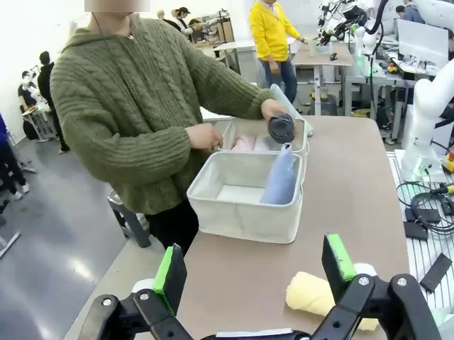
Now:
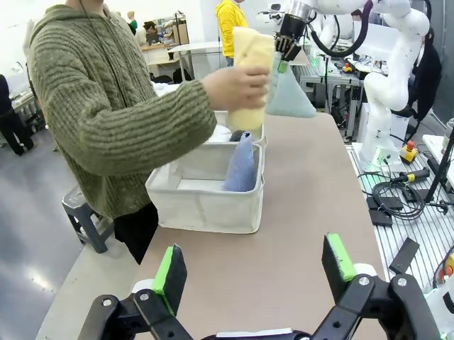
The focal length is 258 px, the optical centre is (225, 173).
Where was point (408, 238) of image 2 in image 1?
[441, 253]
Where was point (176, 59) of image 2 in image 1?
[222, 57]
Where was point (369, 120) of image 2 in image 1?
[412, 128]
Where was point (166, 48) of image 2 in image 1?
[211, 46]
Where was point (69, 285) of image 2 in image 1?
[111, 277]
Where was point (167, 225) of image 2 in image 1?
[207, 231]
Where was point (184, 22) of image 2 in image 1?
[229, 20]
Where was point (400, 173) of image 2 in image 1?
[440, 184]
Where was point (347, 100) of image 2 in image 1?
[392, 101]
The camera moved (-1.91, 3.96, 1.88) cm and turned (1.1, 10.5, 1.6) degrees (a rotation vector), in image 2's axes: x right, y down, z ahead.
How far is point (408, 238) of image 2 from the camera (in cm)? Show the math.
In image 1: (441, 253)
Lens distortion: too large to triangulate
Depth by eye: about 69.8 cm
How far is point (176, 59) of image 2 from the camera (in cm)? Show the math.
In image 1: (222, 57)
Lens distortion: too large to triangulate
Depth by eye: about 397.5 cm
